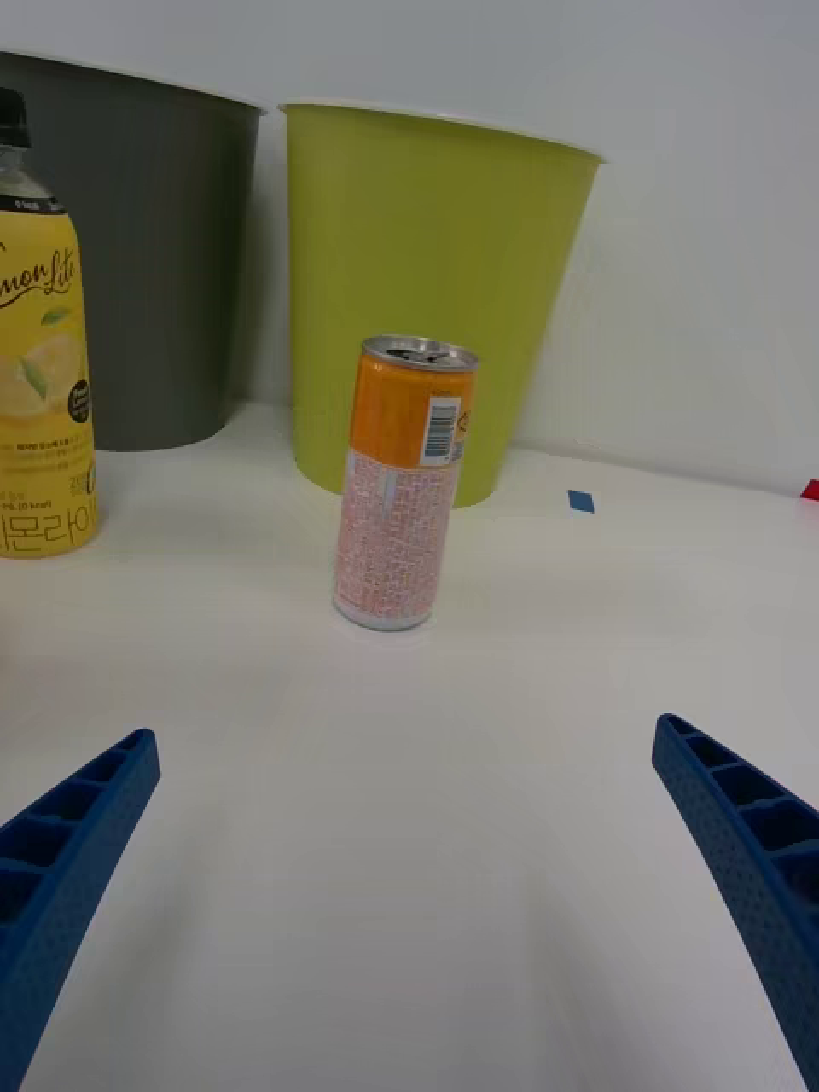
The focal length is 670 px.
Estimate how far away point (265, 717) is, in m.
0.268
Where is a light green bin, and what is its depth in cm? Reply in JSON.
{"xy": [430, 290], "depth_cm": 38.5}
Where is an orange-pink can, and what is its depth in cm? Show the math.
Pixel: (401, 485)
Edges: (378, 628), (421, 338)
Size in pixels = sqrt((421 - 378)**2 + (628 - 338)**2) = 293 px
True size ~ 13.9 cm
Distance = focal length * true size / size in pixels = 670 * 13.9 / 293 = 31.8 cm
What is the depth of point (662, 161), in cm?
50.0
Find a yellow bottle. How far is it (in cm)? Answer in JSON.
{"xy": [41, 367], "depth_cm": 30.2}
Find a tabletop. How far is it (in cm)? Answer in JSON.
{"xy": [427, 818], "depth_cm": 23.7}
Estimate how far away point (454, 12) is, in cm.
46.9
